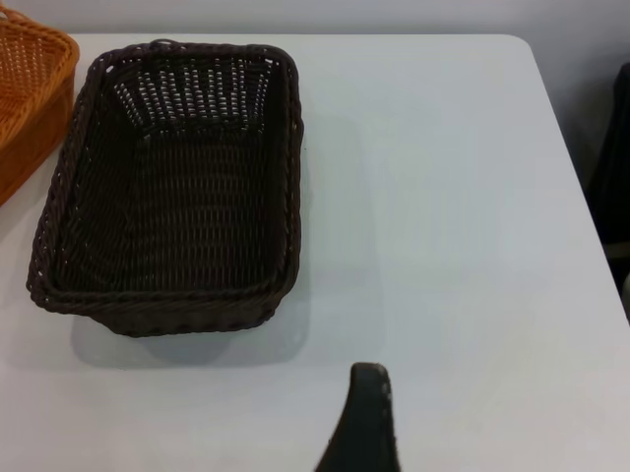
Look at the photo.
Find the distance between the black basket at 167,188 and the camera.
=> 57.7 cm.
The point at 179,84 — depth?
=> 59.0 cm.
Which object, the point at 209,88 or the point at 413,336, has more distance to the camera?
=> The point at 209,88.
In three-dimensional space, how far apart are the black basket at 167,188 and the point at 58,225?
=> 14.1 cm.
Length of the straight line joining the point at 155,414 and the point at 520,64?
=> 53.7 cm.
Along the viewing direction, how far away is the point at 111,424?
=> 45.8 cm.
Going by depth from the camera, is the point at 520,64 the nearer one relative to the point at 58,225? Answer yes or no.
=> No.
